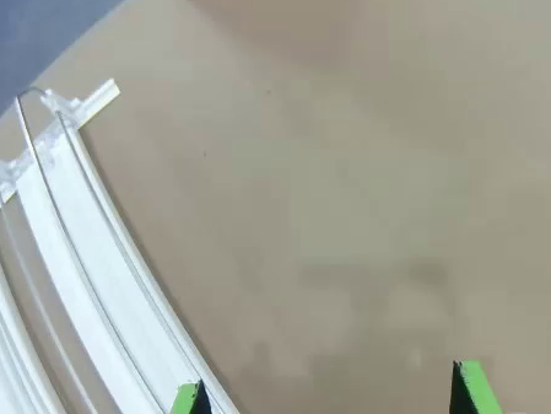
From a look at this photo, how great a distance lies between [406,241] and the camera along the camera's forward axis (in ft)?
0.782

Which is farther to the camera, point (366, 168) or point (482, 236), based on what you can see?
point (366, 168)

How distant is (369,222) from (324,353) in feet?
0.252

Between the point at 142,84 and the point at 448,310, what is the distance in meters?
0.249

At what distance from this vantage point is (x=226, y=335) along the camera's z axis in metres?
0.250

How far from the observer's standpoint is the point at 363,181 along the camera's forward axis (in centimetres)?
25.1

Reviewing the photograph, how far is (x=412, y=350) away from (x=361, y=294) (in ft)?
0.139

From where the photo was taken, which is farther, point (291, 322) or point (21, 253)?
point (21, 253)

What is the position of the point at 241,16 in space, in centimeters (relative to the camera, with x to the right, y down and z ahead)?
(-2.6, -13.4, 29.5)

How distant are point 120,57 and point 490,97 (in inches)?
10.22

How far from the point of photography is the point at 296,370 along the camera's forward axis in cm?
23.7

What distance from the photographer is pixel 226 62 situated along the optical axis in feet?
0.949

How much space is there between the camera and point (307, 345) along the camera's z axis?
23.8cm

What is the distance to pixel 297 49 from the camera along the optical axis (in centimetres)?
27.9

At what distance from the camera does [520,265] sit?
0.723 feet

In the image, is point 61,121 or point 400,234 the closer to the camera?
point 400,234

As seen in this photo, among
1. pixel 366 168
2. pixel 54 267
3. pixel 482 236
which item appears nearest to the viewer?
pixel 482 236

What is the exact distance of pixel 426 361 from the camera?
0.222m

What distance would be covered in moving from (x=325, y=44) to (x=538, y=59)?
0.139 meters

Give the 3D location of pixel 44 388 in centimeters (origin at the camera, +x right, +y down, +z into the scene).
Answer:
(-16.4, 12.2, 26.5)

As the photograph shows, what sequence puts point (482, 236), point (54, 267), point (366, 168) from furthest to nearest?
point (54, 267) > point (366, 168) > point (482, 236)

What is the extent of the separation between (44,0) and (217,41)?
1.445 metres

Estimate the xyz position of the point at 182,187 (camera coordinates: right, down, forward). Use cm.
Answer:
(-5.9, -1.3, 27.6)
